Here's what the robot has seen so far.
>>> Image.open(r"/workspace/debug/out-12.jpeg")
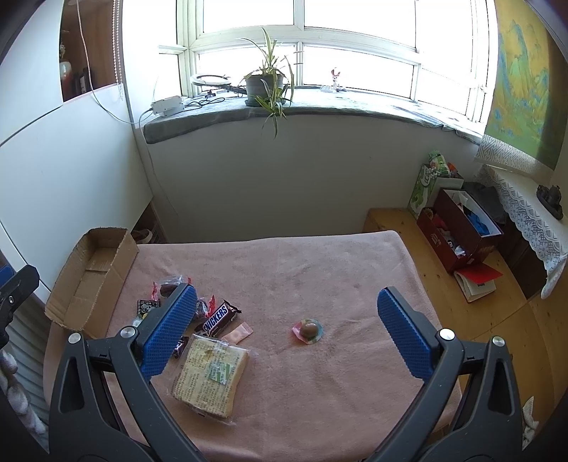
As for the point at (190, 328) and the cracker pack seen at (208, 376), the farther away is the point at (190, 328).
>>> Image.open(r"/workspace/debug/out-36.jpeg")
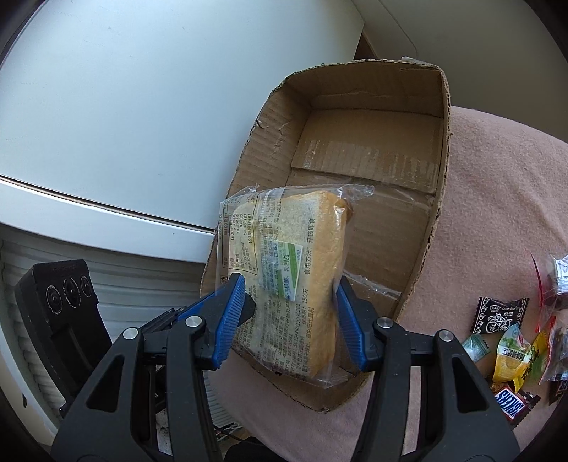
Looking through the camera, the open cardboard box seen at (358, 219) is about 17.8 centimeters away.
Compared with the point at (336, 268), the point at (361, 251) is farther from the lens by 6.8 centimeters.
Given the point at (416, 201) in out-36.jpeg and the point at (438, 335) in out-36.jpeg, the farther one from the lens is the point at (416, 201) in out-36.jpeg.
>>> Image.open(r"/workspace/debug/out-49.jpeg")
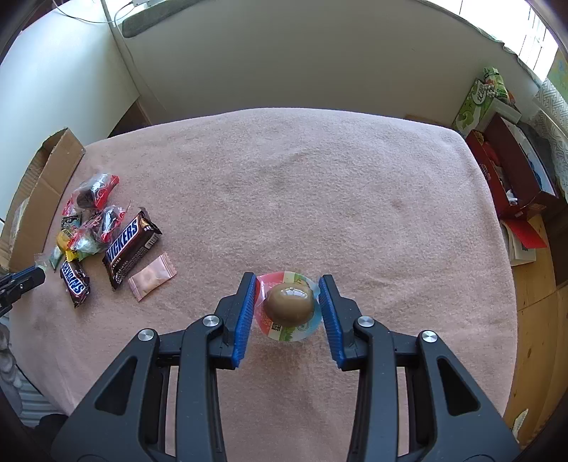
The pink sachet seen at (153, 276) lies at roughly 15.0 centimeters from the camera.
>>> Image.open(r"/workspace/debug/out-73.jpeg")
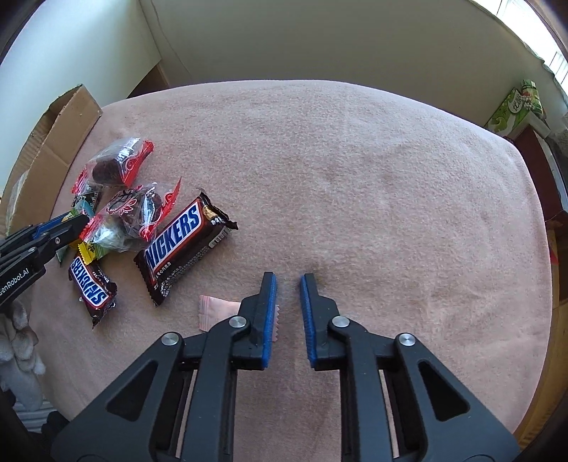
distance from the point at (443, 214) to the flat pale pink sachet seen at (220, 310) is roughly 16.8 centimeters
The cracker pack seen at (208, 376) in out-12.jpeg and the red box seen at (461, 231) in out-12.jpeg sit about 86.9 centimeters from each other.
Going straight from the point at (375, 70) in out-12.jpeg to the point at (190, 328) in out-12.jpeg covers 167.3 centimeters.
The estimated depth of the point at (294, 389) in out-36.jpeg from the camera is 12.6 centimeters.
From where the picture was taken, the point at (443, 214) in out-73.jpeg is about 13.2 centimeters away.
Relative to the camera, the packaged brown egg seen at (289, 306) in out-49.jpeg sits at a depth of 10.3 centimeters.
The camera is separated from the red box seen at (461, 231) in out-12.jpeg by 61.9 centimeters.
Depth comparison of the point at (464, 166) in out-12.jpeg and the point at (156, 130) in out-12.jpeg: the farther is the point at (464, 166) in out-12.jpeg.
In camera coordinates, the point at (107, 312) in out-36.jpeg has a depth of 28.0 centimeters.
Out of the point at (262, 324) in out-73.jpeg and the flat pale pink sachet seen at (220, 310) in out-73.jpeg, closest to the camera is the point at (262, 324) in out-73.jpeg.
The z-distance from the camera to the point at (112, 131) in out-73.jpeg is 18.0 centimeters.
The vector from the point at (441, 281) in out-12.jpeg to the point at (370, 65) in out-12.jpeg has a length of 137.7 centimeters.
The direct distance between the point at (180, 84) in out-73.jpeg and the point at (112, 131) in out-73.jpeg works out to 57.8 centimeters.
